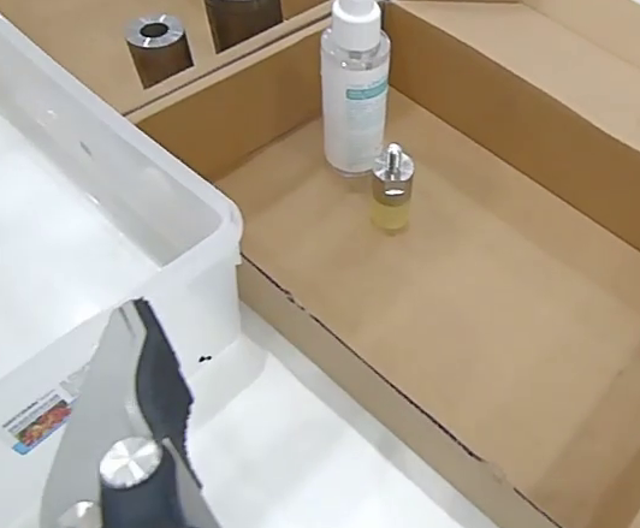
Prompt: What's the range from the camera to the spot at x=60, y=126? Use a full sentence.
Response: The distance from the camera to the spot at x=60, y=126 is 36.8 cm.

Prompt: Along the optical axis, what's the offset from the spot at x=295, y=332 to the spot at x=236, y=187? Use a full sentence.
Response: The spot at x=236, y=187 sits deeper in the scene than the spot at x=295, y=332, by 9.2 cm.

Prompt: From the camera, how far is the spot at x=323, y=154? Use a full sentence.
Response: From where the picture was taken, the spot at x=323, y=154 is about 42.1 cm away.

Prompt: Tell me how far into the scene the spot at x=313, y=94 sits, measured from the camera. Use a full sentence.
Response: The spot at x=313, y=94 is at a depth of 42.6 cm.

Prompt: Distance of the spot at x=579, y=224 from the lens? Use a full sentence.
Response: The camera is separated from the spot at x=579, y=224 by 37.3 cm.

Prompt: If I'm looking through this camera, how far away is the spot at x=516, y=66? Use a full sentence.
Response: The scene depth at the spot at x=516, y=66 is 37.5 cm.

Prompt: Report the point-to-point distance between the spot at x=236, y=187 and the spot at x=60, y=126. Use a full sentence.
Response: The actual distance between the spot at x=236, y=187 and the spot at x=60, y=126 is close to 10.0 cm.

